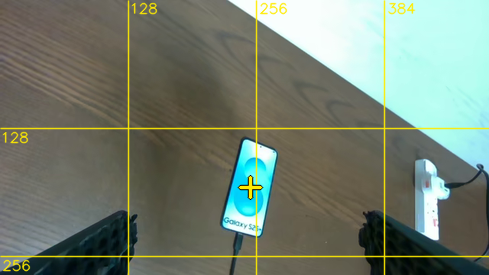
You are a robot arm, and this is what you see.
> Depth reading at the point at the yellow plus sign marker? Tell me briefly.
Around 16.6 in.
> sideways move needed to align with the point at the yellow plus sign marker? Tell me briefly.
Probably 0.3 in to the right.
